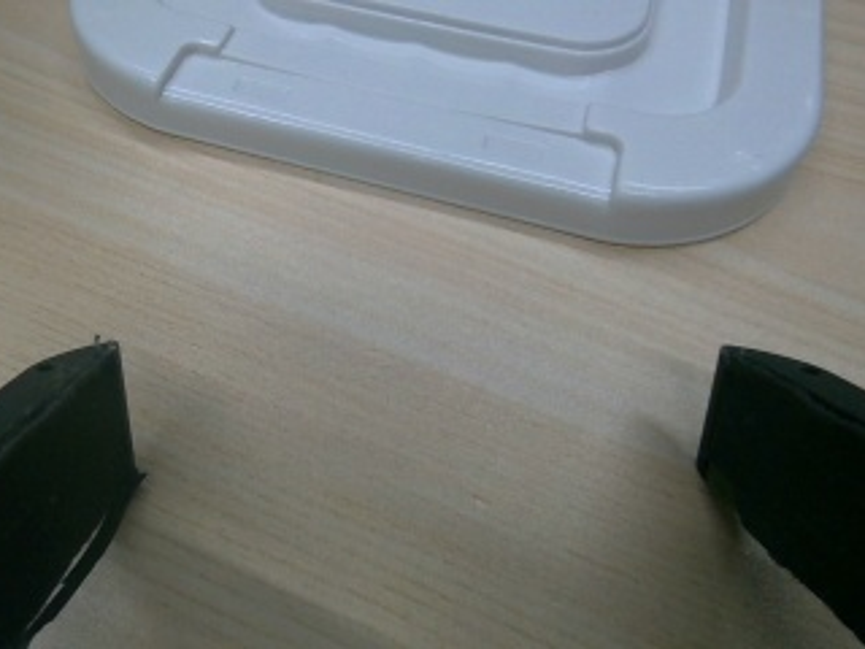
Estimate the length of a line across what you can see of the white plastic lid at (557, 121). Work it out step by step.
True size: about 13.9 cm
Endpoints: (139, 121), (817, 121)
Size in the image = 817 - 139 = 678 px
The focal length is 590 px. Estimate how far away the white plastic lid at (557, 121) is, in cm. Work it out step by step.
Depth = focal length * true size / size in the image = 590 * 13.9 / 678 = 12.1 cm
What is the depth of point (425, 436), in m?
0.099
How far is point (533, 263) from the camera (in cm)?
11.5
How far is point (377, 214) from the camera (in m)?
0.120
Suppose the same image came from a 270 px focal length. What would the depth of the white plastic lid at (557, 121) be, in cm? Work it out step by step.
Depth = focal length * true size / size in the image = 270 * 13.9 / 678 = 5.5 cm
